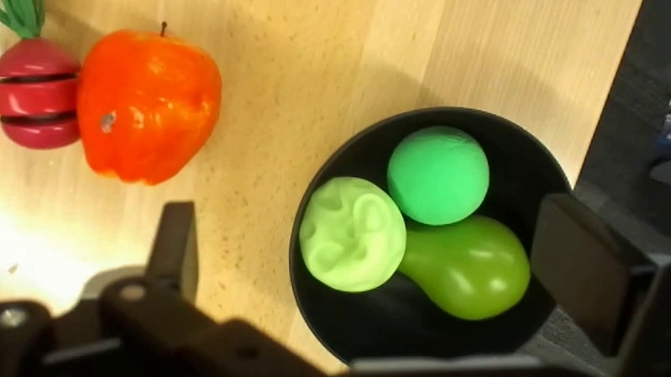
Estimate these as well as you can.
- closest between the black bowl near x=416, y=336 and the green ball near x=439, y=174: The green ball.
- the black bowl near x=416, y=336 / the green ball near x=439, y=174 distance: 13 centimeters.
- depth gap point x=654, y=109 vs point x=86, y=267: 92 centimeters.
- range point x=353, y=320 to point x=553, y=83: 20 centimeters.
- lens-to-point x=353, y=320 distance: 40 centimeters.
- camera-to-point x=619, y=131 distance: 132 centimeters.
- point x=471, y=104 camera depth: 42 centimeters.
